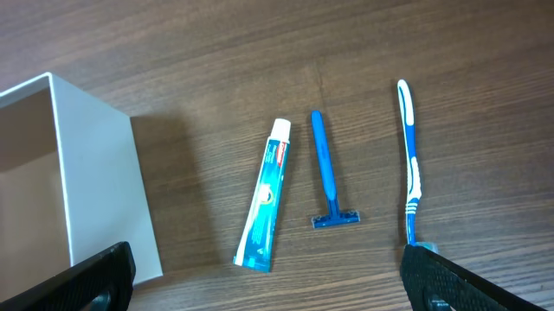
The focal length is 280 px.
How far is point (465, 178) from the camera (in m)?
0.25
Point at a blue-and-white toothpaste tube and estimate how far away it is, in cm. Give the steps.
Position in the image: (253, 257)
Edge pixels: (251, 267), (276, 119)
Apparent size = √((276 - 251)² + (267 - 119)²) = 150 px
True size ≈ 14.2 cm
Distance from the camera = focal length × true size / apparent size = 280 × 14.2 / 150 = 26.5 cm
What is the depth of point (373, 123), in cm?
27.9
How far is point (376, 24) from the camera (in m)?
0.30
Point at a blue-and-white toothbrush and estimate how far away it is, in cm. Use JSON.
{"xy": [404, 98], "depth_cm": 26.8}
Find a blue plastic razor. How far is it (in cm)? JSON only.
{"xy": [338, 218], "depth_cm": 25.0}
